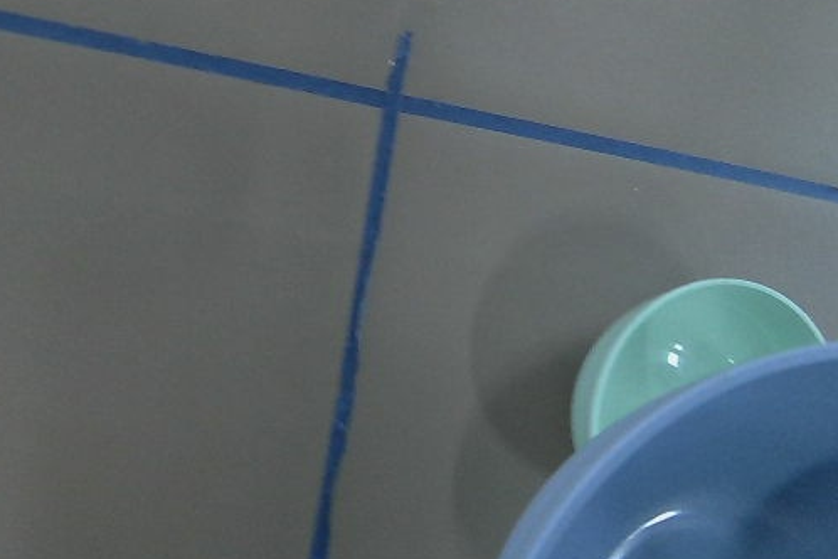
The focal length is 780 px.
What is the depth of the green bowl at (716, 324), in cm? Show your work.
Actual span ≈ 12.2 cm
Opposite edges: (575, 391), (788, 299)
Span in pixels = sqrt((788 - 575)^2 + (391 - 299)^2) = 232 px
Distance from the camera = focal length * actual span / span in pixels = 780 * 12.2 / 232 = 41.0 cm
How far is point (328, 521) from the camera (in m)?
0.423
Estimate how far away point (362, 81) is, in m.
0.430
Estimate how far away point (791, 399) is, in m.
0.191
